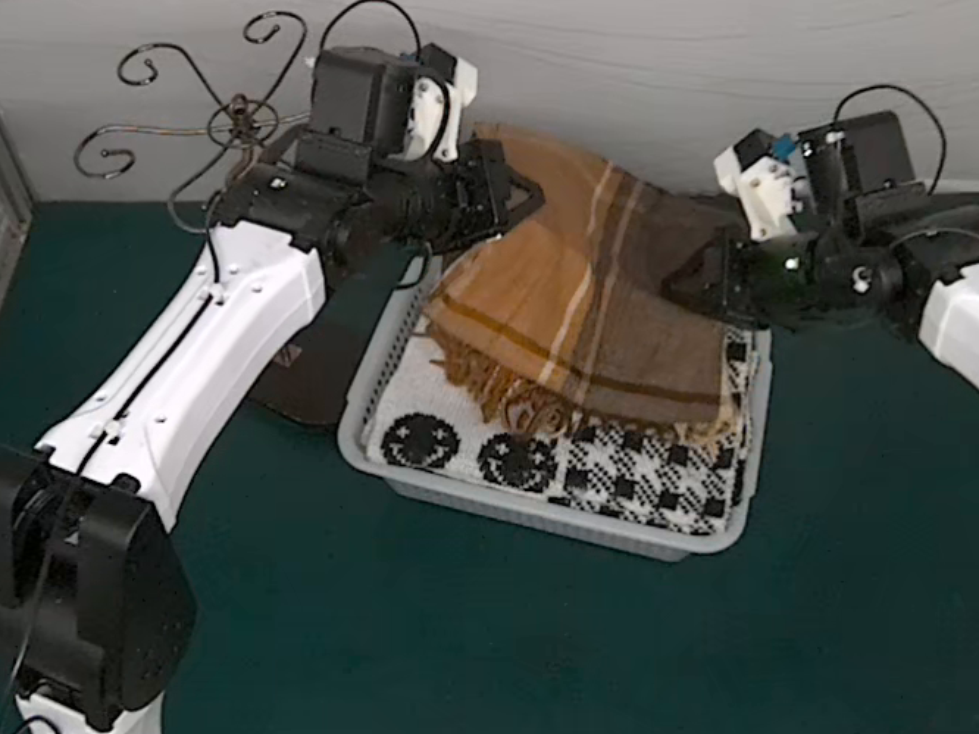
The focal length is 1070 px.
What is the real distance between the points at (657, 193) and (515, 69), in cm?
30.1
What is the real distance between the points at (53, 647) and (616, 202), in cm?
55.4
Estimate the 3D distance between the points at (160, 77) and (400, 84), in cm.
29.2
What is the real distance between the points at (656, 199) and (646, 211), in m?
0.014
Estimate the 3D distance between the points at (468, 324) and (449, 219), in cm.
9.8
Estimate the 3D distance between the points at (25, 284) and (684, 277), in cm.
75.5
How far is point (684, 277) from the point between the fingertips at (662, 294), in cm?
3.2
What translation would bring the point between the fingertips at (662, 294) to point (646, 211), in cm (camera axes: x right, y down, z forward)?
-0.8, -7.0, 3.6
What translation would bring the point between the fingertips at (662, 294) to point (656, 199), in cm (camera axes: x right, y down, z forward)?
0.1, -8.0, 3.9
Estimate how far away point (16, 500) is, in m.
0.489
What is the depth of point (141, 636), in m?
0.499
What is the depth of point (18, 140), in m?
1.187
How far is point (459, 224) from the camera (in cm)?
75.5
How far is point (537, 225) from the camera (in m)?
0.823
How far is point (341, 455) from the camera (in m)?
0.905
